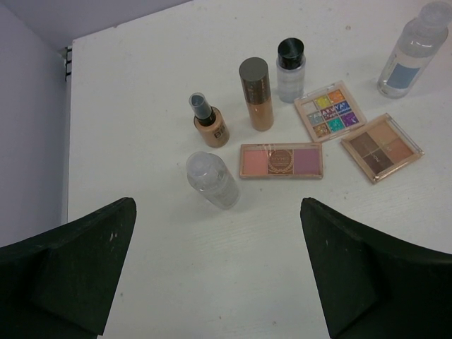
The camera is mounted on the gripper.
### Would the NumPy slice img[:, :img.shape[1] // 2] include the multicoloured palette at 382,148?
No.

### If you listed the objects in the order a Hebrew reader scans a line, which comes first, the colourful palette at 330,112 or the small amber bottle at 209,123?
The colourful palette.

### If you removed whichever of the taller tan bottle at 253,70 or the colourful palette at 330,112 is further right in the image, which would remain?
The taller tan bottle.

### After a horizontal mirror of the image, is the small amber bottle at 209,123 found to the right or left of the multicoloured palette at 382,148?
Right.

